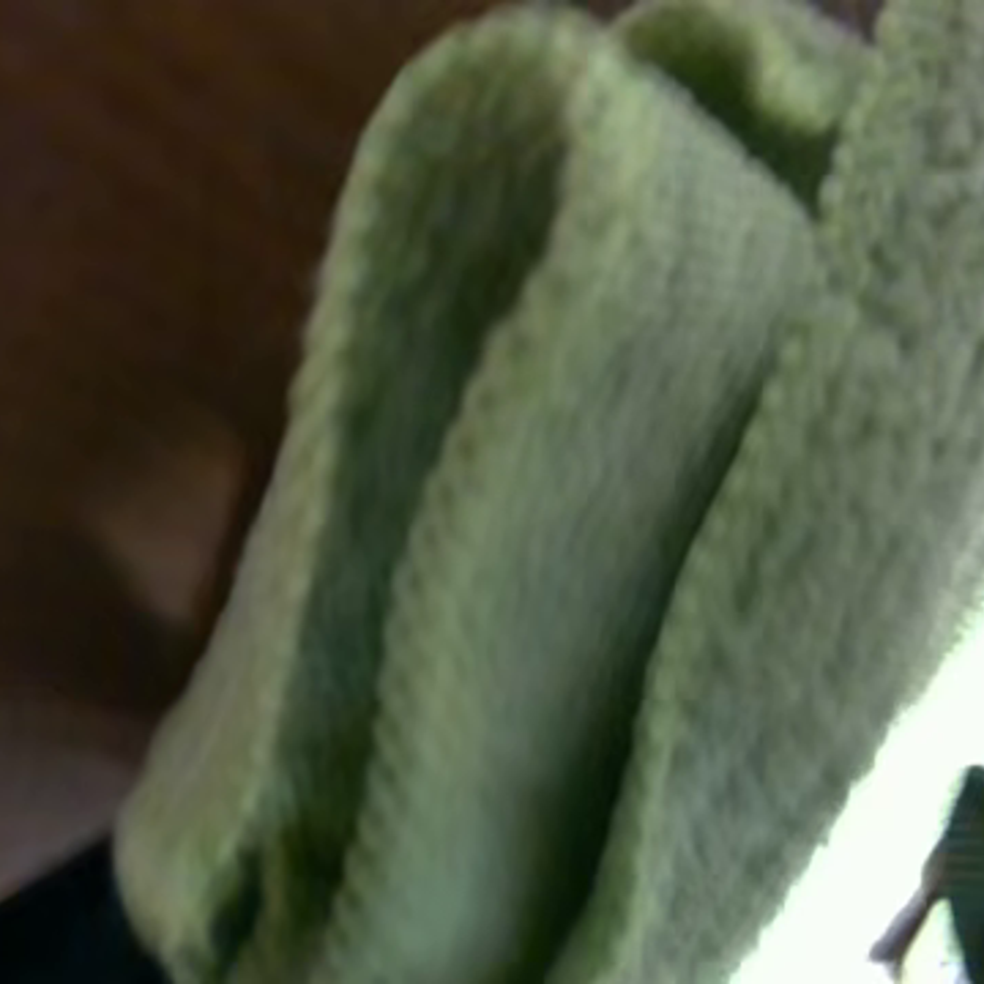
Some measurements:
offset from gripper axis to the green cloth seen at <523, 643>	0.004 metres left, 0.036 metres up
